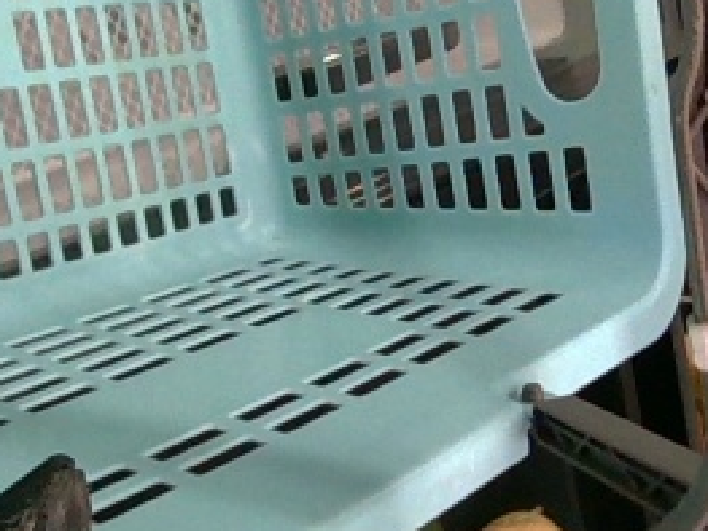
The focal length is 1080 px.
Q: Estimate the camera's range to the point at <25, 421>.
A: about 31 cm
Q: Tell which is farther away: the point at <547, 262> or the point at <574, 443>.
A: the point at <547, 262>
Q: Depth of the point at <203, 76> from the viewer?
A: about 47 cm
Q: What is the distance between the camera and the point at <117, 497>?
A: about 26 cm
